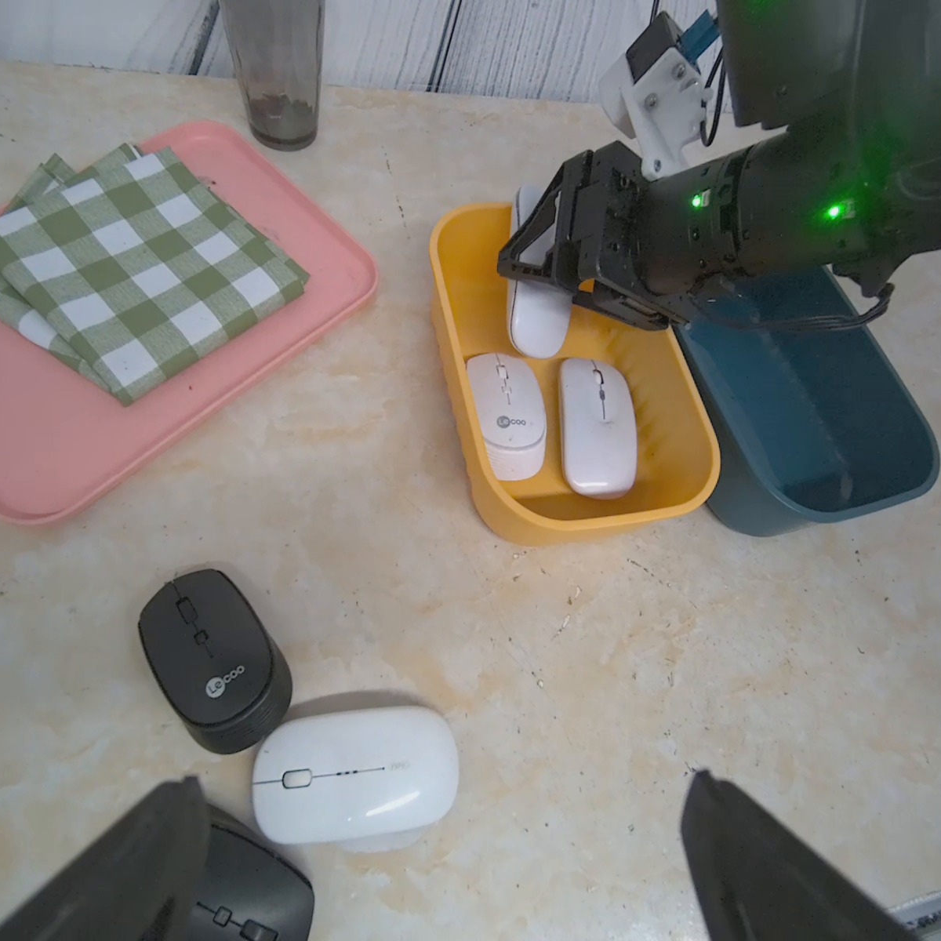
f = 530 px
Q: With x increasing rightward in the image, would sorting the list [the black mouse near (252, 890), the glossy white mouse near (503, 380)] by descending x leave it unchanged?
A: no
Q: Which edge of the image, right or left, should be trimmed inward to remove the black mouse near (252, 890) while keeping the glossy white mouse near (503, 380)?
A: left
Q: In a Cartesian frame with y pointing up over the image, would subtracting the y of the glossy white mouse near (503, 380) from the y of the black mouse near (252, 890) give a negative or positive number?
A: negative
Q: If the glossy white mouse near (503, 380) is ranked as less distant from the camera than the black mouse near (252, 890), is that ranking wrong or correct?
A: wrong
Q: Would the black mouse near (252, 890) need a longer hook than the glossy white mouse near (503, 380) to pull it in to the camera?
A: no
